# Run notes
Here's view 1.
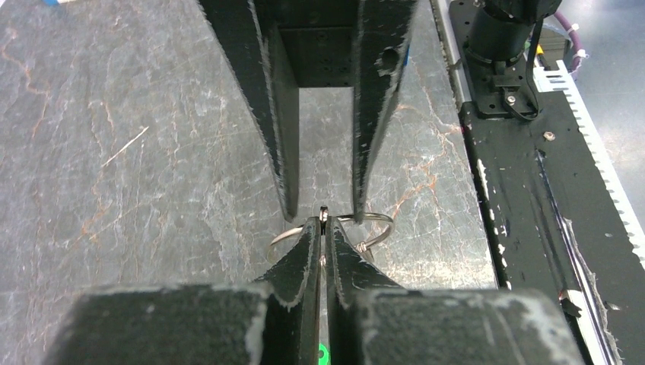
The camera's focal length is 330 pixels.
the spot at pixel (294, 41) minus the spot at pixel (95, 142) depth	-0.24 m
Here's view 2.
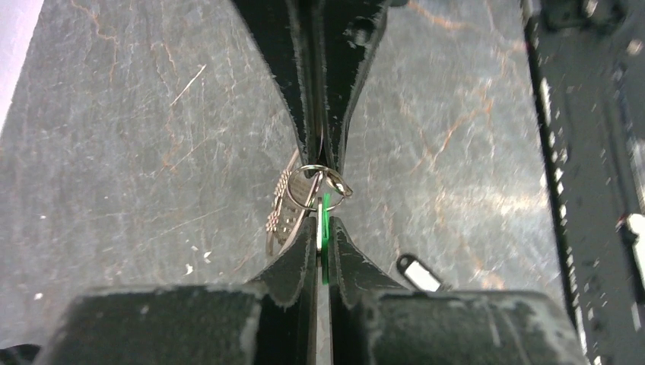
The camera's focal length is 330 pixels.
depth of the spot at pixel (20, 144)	0.46 m
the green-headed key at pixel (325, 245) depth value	0.11 m
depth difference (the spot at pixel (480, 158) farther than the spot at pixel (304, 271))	0.22 m
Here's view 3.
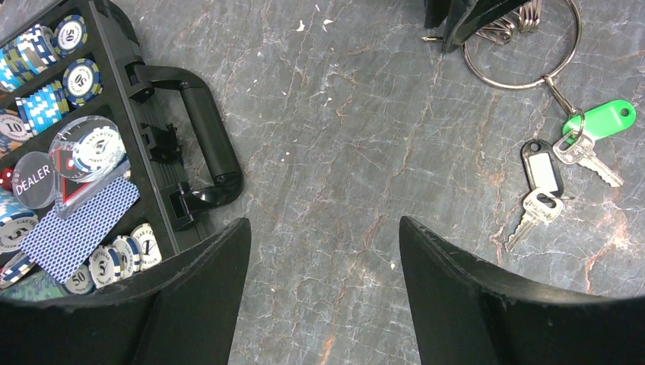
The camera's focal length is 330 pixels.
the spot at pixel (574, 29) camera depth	0.25 m
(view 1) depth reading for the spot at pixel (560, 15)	0.42 m
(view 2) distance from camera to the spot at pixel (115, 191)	0.40 m
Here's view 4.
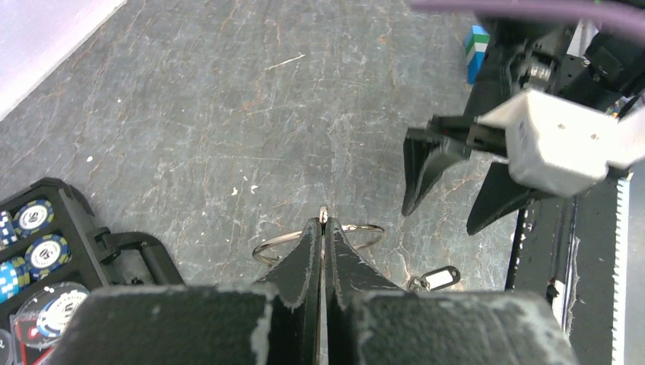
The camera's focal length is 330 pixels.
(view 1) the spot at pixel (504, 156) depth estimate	0.34 m
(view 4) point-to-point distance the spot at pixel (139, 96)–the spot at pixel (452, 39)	0.51 m
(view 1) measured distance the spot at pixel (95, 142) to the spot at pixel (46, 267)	0.15 m
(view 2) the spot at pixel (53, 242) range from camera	0.40 m
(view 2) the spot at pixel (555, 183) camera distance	0.29 m
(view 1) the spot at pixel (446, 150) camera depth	0.35 m
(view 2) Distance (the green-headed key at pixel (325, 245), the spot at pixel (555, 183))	0.27 m
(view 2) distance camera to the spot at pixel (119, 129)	0.43 m
